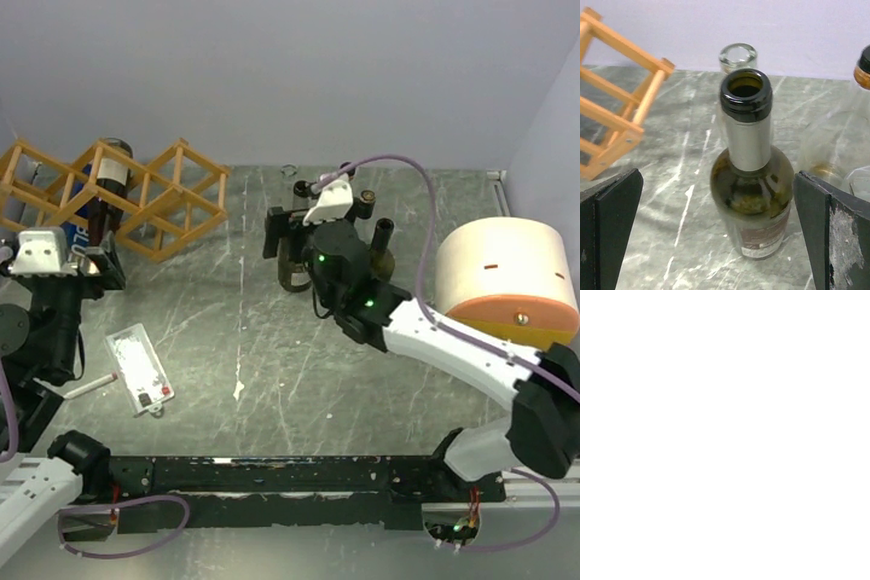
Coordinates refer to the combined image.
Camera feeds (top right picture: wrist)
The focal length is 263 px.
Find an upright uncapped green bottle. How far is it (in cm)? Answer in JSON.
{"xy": [753, 188], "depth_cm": 20.1}
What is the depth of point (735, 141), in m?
0.162
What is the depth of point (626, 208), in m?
0.129
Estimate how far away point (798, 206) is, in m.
0.140
